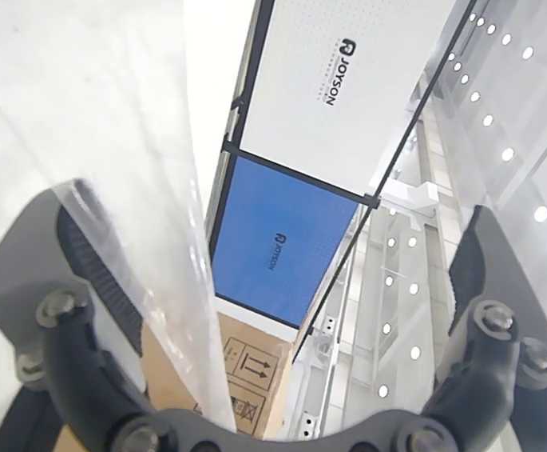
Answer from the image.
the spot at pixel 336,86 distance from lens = 221cm
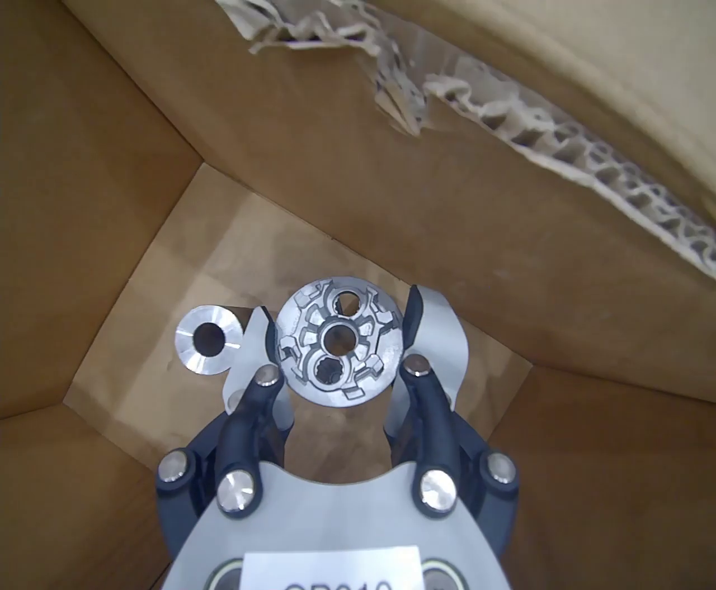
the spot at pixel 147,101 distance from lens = 14cm
